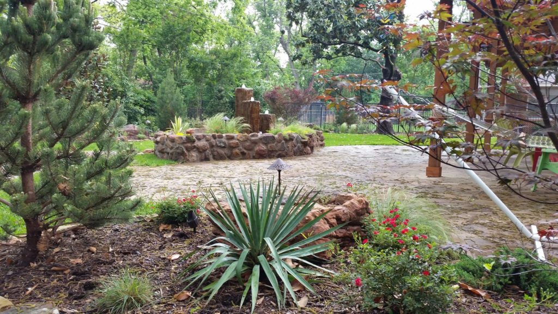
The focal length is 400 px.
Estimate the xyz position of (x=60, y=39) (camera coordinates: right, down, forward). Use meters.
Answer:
(-1.35, -0.73, 2.44)

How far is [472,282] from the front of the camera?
7.73 feet

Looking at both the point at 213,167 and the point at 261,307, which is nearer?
the point at 261,307

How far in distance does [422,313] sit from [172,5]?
20.1 meters

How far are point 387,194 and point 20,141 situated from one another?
9.73 ft

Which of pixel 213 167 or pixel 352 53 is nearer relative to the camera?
pixel 213 167

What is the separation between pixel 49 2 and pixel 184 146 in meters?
6.45

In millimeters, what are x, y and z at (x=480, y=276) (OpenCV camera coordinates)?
(1267, 749, 2486)

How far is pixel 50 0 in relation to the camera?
2.34m

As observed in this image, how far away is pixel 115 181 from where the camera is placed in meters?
2.45

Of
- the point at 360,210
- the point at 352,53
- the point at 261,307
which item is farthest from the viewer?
the point at 352,53

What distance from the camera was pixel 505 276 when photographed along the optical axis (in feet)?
7.90

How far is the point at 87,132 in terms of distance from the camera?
2.53 m

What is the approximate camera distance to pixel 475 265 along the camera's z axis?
2.54 meters

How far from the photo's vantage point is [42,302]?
2176 mm

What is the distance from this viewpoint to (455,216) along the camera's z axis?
4.11m

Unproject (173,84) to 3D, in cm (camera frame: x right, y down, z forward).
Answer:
(-411, -280, 1531)

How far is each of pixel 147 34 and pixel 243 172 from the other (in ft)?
49.9

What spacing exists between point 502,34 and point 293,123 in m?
11.2

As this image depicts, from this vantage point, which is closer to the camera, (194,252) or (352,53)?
(194,252)

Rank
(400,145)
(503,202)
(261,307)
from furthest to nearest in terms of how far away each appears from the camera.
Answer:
(400,145)
(503,202)
(261,307)

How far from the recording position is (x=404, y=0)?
2.24m

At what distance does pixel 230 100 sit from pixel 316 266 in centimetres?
1727
